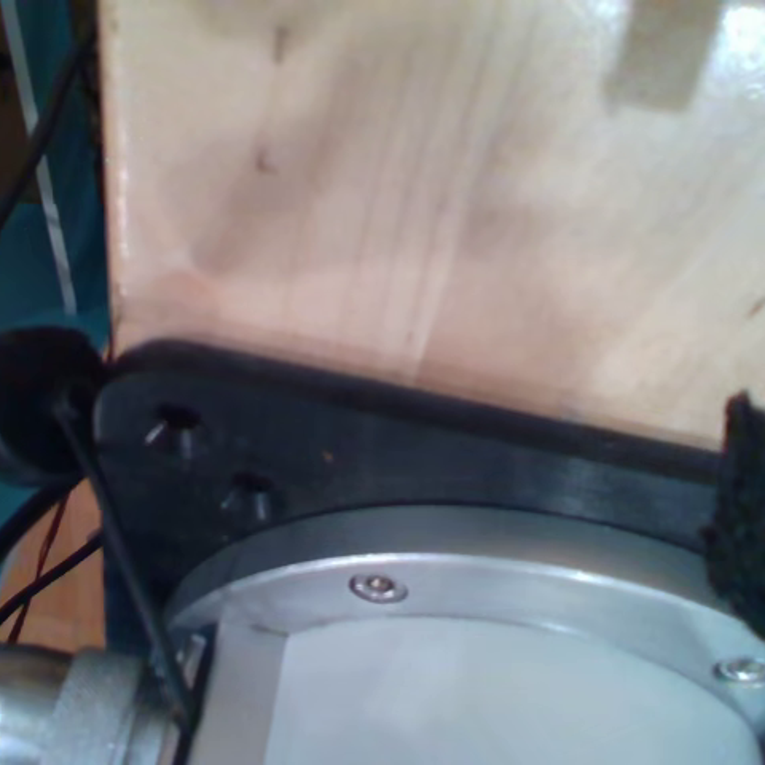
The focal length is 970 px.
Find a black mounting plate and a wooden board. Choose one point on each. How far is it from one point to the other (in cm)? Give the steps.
Black mounting plate: pixel (227, 445), depth ≈ 14.6 cm
Wooden board: pixel (488, 200), depth ≈ 11.1 cm
Gap across the image ≈ 4.3 cm
Depth gap = 14.6 - 11.1 = 3.5 cm
Straight-line distance = √(gap across the image² + depth gap²) = √(4.3² + 3.5²) = 5.5 cm
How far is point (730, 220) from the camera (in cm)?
10.7
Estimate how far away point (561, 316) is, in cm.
12.1
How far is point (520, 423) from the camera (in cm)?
13.4
